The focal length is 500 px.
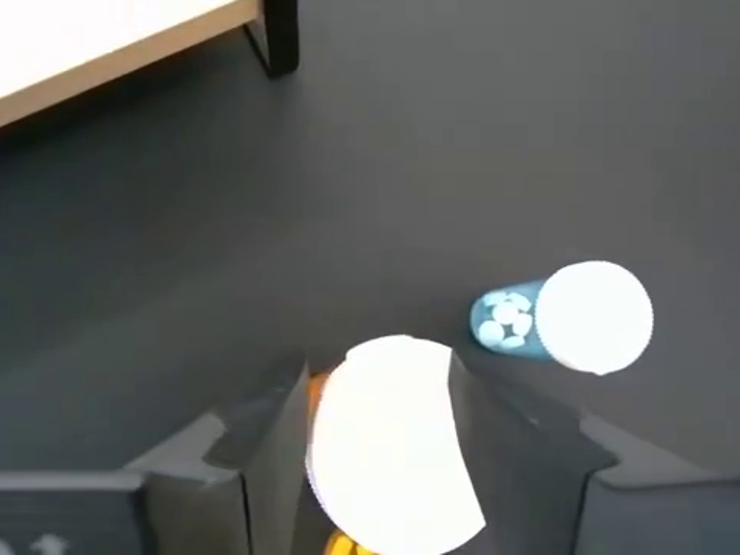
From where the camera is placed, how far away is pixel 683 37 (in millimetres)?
211

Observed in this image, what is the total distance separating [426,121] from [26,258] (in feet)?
0.512

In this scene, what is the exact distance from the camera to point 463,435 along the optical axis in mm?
96

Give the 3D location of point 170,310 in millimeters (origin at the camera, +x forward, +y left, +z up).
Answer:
(176, 72, -12)

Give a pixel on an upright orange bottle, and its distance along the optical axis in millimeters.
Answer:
(392, 449), 128 millimeters

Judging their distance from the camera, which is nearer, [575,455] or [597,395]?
[575,455]

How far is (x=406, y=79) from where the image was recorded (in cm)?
19.3

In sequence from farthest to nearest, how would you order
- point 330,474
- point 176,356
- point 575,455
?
point 176,356 → point 330,474 → point 575,455

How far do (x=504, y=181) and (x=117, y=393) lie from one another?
0.163m

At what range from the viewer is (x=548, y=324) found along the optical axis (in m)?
0.120

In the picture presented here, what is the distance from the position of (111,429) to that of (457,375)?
0.134 m

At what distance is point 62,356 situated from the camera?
0.171m

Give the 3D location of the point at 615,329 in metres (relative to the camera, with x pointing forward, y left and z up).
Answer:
(0.119, -0.057, -0.012)

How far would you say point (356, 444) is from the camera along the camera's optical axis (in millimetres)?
127

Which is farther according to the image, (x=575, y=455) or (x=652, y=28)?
(x=652, y=28)

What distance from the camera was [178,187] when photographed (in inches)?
7.07

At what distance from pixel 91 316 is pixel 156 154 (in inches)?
2.51

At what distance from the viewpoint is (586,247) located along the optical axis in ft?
0.635
